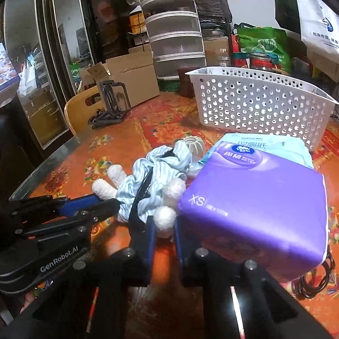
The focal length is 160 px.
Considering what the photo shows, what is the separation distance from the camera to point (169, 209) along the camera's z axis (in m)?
0.125

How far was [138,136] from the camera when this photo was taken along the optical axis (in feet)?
1.175

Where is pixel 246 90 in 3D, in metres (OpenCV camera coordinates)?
(0.131, -0.136, 0.225)

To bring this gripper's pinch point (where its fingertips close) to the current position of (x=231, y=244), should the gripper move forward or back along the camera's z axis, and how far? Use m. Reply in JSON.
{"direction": "back", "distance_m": 0.027}

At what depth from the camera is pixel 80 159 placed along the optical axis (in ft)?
1.078

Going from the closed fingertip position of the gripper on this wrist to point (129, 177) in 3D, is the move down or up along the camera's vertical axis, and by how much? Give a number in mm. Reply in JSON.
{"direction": "up", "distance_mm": 36}

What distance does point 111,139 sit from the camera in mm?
376

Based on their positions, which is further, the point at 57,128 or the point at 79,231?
the point at 57,128

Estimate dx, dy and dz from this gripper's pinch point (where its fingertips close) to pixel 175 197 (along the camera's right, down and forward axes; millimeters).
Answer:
(9, -21, 9)

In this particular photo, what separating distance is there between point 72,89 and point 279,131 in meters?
0.963

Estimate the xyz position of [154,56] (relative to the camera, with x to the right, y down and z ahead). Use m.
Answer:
(-0.061, -0.503, 0.579)

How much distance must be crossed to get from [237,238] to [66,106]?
67.8cm

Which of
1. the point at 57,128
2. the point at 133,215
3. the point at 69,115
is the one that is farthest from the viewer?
the point at 57,128

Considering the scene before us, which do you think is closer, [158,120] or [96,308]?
[96,308]

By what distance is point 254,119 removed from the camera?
25.7cm

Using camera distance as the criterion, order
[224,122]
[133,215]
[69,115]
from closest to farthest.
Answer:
[133,215] → [224,122] → [69,115]

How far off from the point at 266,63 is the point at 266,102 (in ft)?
1.437

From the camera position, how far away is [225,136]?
24.6cm

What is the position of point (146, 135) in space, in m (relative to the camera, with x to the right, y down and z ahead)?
(-0.052, -0.077, 0.355)

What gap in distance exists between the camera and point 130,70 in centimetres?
47.1

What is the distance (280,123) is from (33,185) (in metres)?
0.560

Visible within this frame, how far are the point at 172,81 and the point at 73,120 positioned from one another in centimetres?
44.3

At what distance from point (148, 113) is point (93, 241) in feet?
1.296

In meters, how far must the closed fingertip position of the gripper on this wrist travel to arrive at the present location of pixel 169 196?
0.024

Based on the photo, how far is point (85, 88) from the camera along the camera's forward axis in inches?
57.67

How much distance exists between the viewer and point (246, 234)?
87 mm

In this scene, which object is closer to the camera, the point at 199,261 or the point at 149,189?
the point at 199,261
